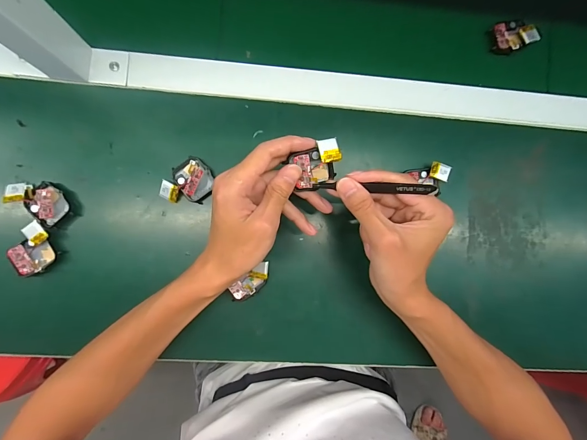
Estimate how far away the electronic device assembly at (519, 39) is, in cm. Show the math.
Edges: (491, 37), (541, 36)
Real size across the view ≈ 6.1 cm
Size in pixels = √((541 - 491)² + (37 - 36)²) = 50 px
Focal length ≈ 310 px
Distance = focal length × real size / size in pixels = 310 × 6.1 / 50 = 37.8 cm
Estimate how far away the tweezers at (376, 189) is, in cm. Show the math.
Edges: (315, 186), (438, 189)
Real size across the view ≈ 11.0 cm
Size in pixels = √((438 - 315)² + (189 - 186)²) = 123 px
Distance = focal length × real size / size in pixels = 310 × 11.0 / 123 = 27.7 cm
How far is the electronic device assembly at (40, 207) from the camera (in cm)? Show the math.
Edges: (8, 184), (64, 216)
Real size across the view ≈ 6.9 cm
Size in pixels = √((64 - 8)² + (216 - 184)²) = 64 px
Distance = focal length × real size / size in pixels = 310 × 6.9 / 64 = 33.4 cm
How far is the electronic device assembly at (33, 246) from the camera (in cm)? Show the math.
Edges: (10, 262), (47, 233)
Real size across the view ≈ 5.0 cm
Size in pixels = √((47 - 10)² + (262 - 233)²) = 47 px
Distance = focal length × real size / size in pixels = 310 × 5.0 / 47 = 33.0 cm
